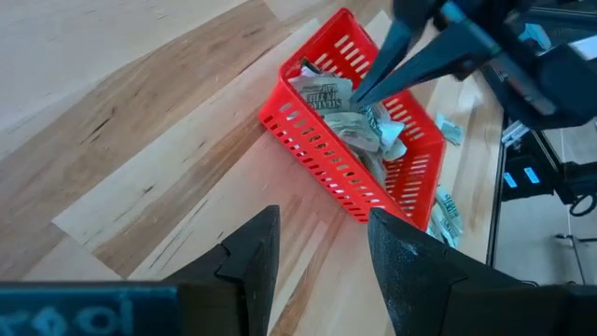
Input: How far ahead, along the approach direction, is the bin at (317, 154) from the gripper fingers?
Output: 10.8 centimeters
